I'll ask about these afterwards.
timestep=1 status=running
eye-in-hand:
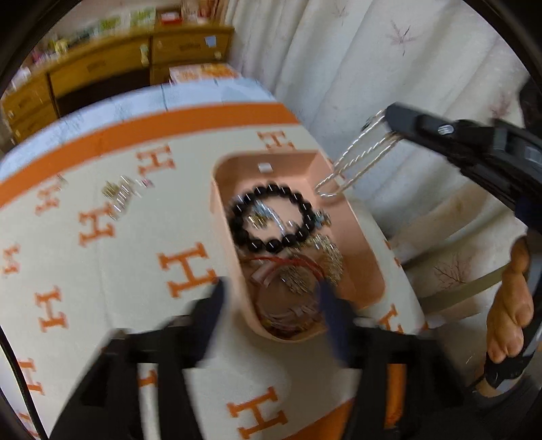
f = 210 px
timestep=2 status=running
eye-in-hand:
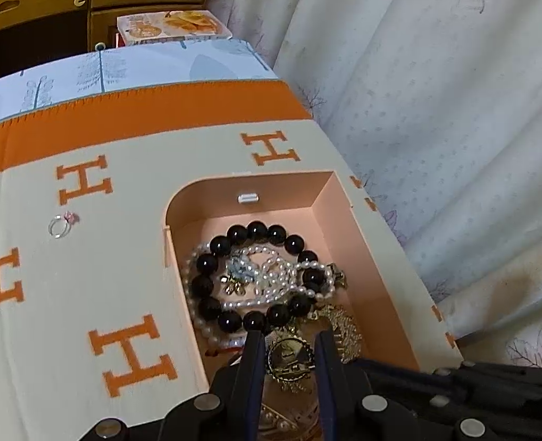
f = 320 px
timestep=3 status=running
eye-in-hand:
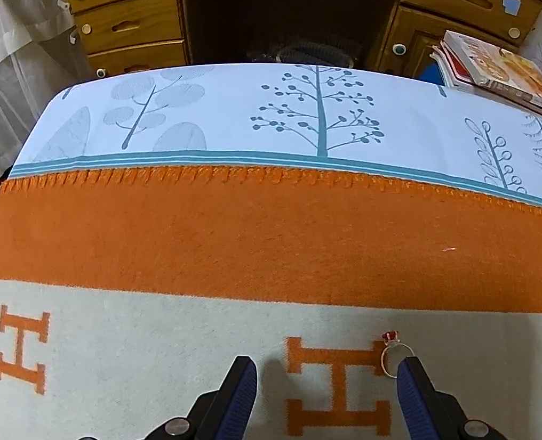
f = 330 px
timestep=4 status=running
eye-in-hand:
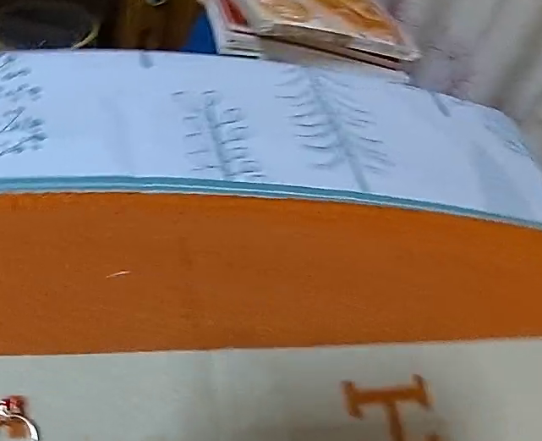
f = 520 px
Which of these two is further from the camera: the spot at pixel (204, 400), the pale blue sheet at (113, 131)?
The pale blue sheet at (113, 131).
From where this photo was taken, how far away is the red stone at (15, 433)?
Roughly 6.0 inches.
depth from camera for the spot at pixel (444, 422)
Roughly 8.7 inches.
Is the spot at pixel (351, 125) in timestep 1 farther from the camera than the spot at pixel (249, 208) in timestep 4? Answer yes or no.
Yes.
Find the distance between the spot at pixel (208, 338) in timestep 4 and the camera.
Roughly 8.0 inches.
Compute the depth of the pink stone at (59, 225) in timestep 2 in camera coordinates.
Roughly 8.2 inches.
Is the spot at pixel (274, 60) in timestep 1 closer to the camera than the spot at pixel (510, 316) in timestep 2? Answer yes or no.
No.
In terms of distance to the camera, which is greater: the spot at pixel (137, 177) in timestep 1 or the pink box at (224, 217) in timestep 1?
The spot at pixel (137, 177) in timestep 1.
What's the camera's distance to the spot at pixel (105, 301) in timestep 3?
Roughly 5.8 inches.
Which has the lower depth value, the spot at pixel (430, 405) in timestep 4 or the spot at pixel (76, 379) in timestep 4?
The spot at pixel (76, 379) in timestep 4.
